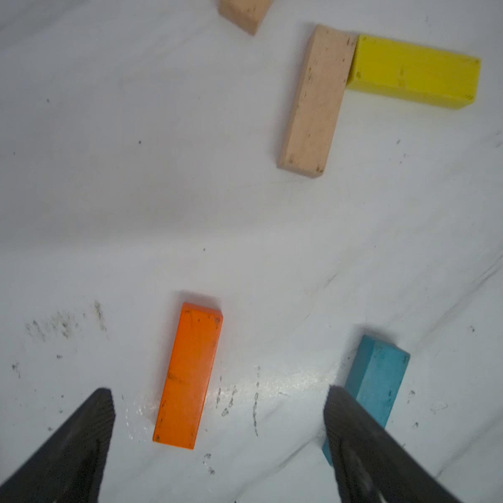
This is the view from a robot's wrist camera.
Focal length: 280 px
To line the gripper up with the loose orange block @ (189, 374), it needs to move 20 millimeters left.
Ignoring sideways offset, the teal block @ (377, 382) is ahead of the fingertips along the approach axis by 72 millimeters.
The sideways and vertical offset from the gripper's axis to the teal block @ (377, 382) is 110 millimeters right and 81 millimeters down.
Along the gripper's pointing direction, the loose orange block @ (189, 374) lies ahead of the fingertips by 70 millimeters.
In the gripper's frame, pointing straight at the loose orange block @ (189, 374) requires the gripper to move down.
